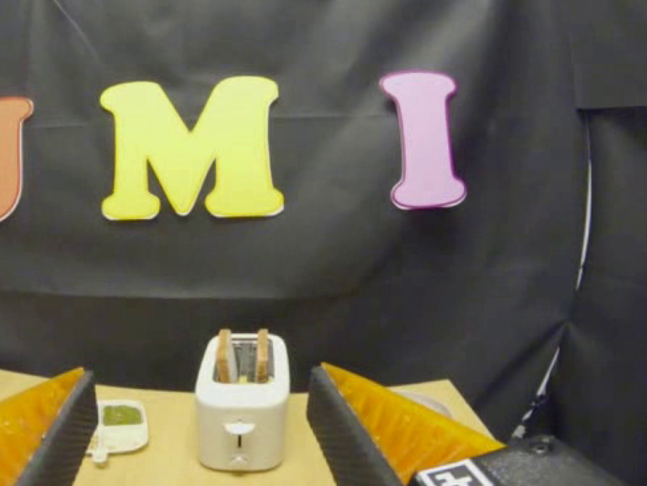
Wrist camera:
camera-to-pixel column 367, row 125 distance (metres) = 0.828
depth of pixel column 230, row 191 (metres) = 0.802
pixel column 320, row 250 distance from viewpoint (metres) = 0.840
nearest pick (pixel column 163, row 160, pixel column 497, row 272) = pixel column 163, row 160
